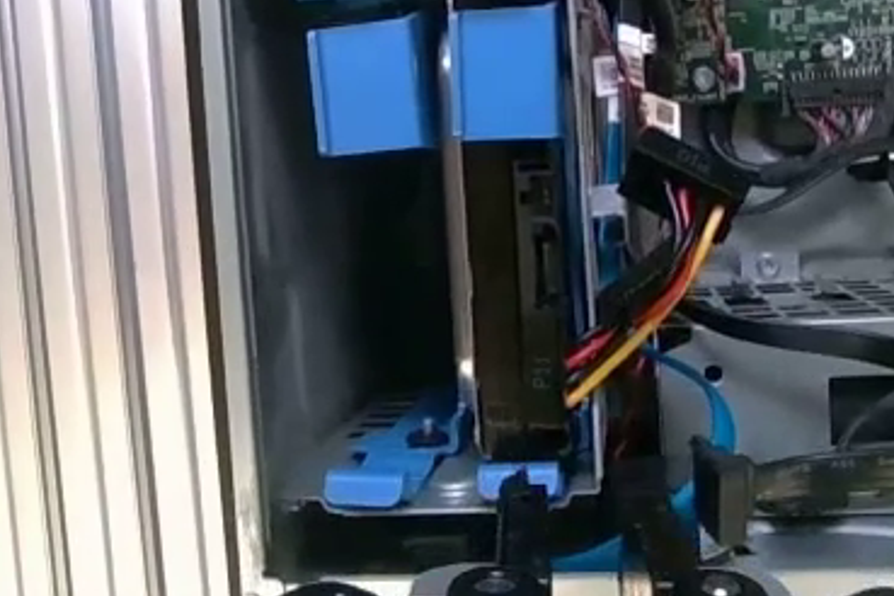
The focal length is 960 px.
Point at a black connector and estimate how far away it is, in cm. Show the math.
Location: (665, 161)
Endpoints: (628, 157), (737, 209)
Size in the image = sqrt((737 - 628)**2 + (209 - 157)**2) = 121 px
Physical size ~ 2.3 cm
Distance = focal length * physical size / size in the image = 960 * 2.3 / 121 = 18.2 cm
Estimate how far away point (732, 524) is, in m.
0.164
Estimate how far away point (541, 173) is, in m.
0.197
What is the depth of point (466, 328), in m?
0.201
